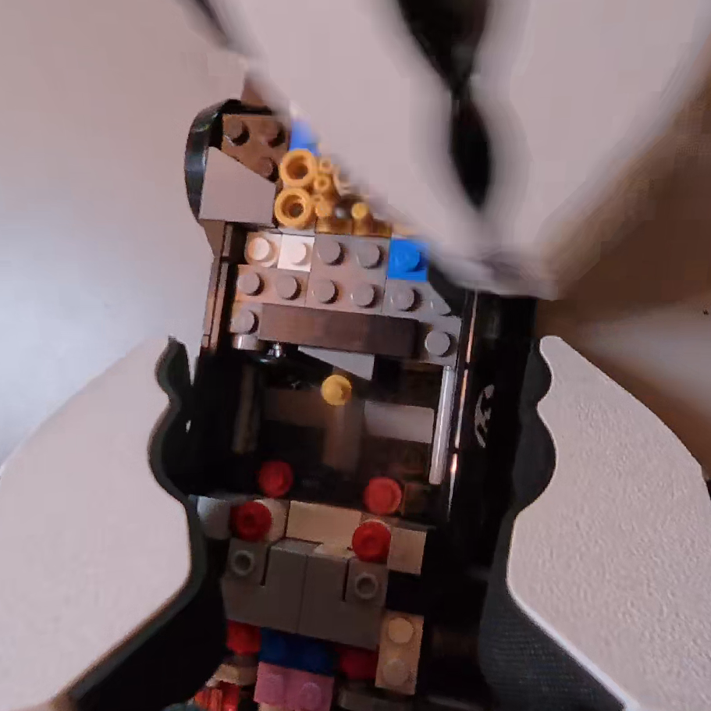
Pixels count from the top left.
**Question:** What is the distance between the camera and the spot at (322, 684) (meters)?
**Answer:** The depth is 0.121 m.

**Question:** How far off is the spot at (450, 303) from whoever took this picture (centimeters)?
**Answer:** I'd say 12.3 cm.

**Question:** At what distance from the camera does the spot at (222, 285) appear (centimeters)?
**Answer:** Roughly 13.3 cm from the viewpoint.

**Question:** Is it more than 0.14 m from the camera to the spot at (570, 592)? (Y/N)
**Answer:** N.

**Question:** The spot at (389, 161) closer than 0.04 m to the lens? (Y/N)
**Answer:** N.

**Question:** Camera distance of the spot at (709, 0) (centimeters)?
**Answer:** Estimated at 6.6 cm.

